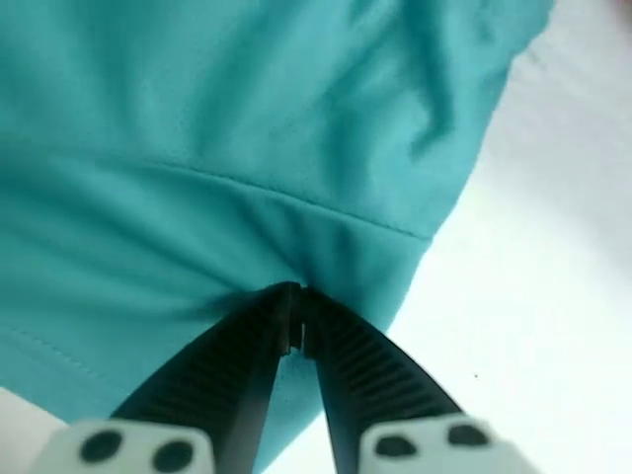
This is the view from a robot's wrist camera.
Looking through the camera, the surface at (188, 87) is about 10.0cm away.
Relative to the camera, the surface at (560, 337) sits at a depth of 13.1cm.
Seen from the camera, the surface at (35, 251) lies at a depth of 11.0cm.
